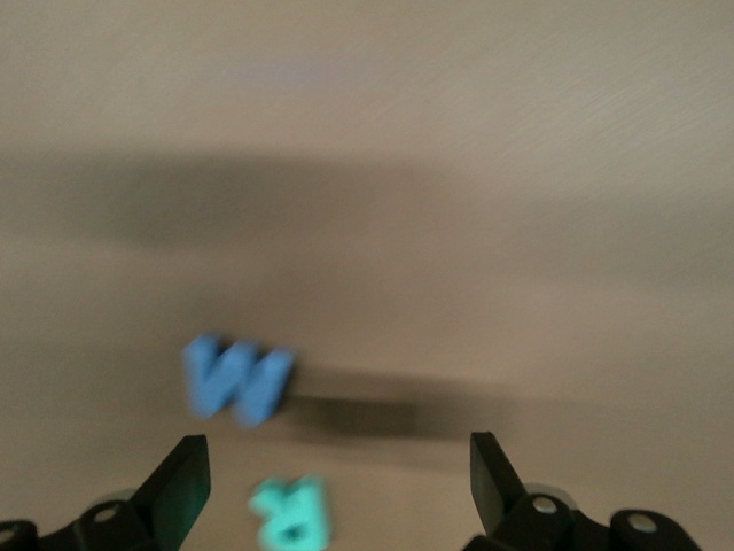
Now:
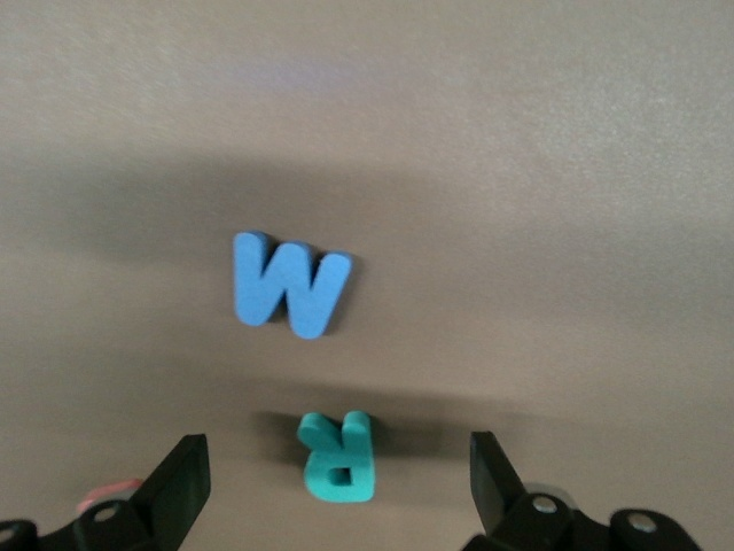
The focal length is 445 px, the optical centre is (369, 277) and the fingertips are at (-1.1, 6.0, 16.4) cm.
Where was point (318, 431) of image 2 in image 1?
[271, 498]
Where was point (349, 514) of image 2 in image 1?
out of view
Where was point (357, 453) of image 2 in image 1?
[308, 513]
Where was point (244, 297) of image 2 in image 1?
[195, 396]
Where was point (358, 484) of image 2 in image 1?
[311, 537]
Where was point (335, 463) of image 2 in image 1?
[287, 524]
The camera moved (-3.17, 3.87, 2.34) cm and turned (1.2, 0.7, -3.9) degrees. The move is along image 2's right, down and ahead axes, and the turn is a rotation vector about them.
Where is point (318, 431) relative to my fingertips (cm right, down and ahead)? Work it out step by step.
In image 1: (271, 498)
Lens distortion: small
With the camera's turn undone = (271, 498) rotated by (-1.2, -0.7, 3.9) degrees = (249, 503)
Shift in y = 503 - 431 = 72 px
Pixels from centre = 503 - 277 = 226 px
Depth = (focal length * move down - pixels from centre * move ahead) / shift = (445 * 3.87 - 226 * 2.34) / 72 = (1722.15 - 528.84) / 72 = 1193.31 / 72 = 16.6 cm
Right of the camera = (x - centre x) * depth / focal length = (318 - 369) * 16.6 / 445 = -1.9 cm
Down from the camera = (y - centre y) * depth / focal length = (431 - 277) * 16.6 / 445 = 5.7 cm
Offset = (right, down, depth) - fingertips = (-1.9, 5.7, 16.6) - (-1.1, 6.0, 16.4) = (-0.8, -0.3, 0.2) cm
Would closing now pinch that exact spot? yes
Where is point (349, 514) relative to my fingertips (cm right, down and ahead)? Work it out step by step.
In image 1: out of view, so can't triangulate
Depth: about 17.8 cm
Right of the camera = (x - centre x) * depth / focal length = (349 - 369) * 17.8 / 445 = -0.8 cm
Down from the camera = (y - centre y) * depth / focal length = (514 - 277) * 17.8 / 445 = 9.5 cm
Offset = (right, down, depth) - fingertips = (-0.8, 9.5, 17.8) - (-1.1, 6.0, 16.4) = (0.3, 3.5, 1.4) cm
Would closing now pinch that exact spot? no
